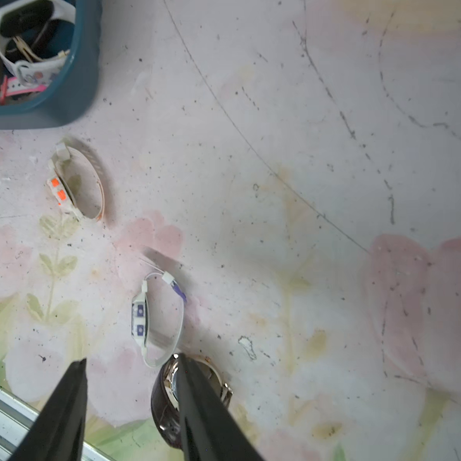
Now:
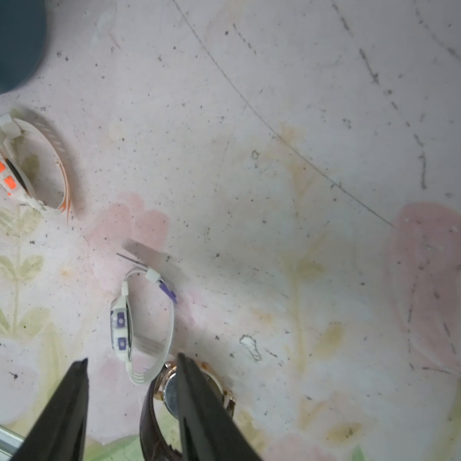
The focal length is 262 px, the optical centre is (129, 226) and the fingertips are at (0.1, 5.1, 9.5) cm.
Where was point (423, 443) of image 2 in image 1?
[397, 446]
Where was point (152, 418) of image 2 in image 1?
[164, 396]
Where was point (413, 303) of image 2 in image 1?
[386, 319]
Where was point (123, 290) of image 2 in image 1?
[143, 288]
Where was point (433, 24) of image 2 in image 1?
[397, 98]
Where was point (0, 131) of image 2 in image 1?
[55, 155]
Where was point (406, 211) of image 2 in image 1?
[379, 241]
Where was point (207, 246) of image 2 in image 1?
[213, 257]
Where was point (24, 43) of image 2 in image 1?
[82, 93]
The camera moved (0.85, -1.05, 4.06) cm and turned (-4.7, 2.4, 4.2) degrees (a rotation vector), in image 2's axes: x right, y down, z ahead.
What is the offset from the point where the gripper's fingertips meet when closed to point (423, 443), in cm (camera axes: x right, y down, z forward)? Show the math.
In image 1: (397, 446)
Lens distortion: small
With the camera's turn undone = (397, 446) rotated by (4.7, -2.4, -4.2) degrees = (374, 387)
Shift in y = 387 − 443 = -56 px
Pixels from centre = 387 − 226 = 161 px
Depth = (focal length × move down − pixels from centre × move ahead) ÷ shift = (262 × (-1.05) − 161 × 4.06) ÷ (-56) = (-275.1 − 653.66) ÷ (-56) = -928.76 ÷ (-56) = 16.6 cm
Right of the camera ≈ 18.8 cm
Down from the camera ≈ 12.9 cm
From the fingertips = (right, down, depth) − fingertips = (18.8, 12.9, 16.6) − (0.1, 5.1, 9.5) = (18.7, 7.8, 7.1) cm
Between the fingers? no
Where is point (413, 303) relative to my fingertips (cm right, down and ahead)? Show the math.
In image 1: (386, 319)
Lens distortion: small
With the camera's turn undone = (386, 319) rotated by (4.7, -2.4, -4.2) degrees = (365, 275)
Shift in x = 365 − 413 = -48 px
Pixels from centre = 365 − 129 = 236 px
Depth = (focal length × move right − pixels from centre × move ahead) ÷ shift = (262 × 0.85 − 236 × 4.06) ÷ (-48) = (222.7 − 958.16) ÷ (-48) = -735.46 ÷ (-48) = 15.3 cm
Right of the camera ≈ 16.7 cm
Down from the camera ≈ 4.3 cm
From the fingertips = (right, down, depth) − fingertips = (16.7, 4.3, 15.3) − (0.1, 5.1, 9.5) = (16.6, -0.8, 5.8) cm
Between the fingers? no
